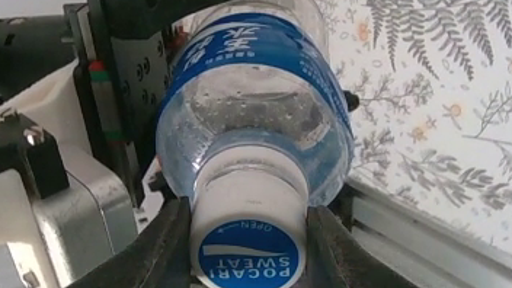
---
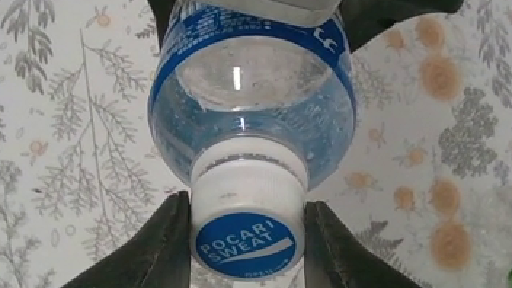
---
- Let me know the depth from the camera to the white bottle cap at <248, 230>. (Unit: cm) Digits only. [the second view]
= 14
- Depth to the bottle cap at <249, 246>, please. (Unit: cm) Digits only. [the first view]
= 13
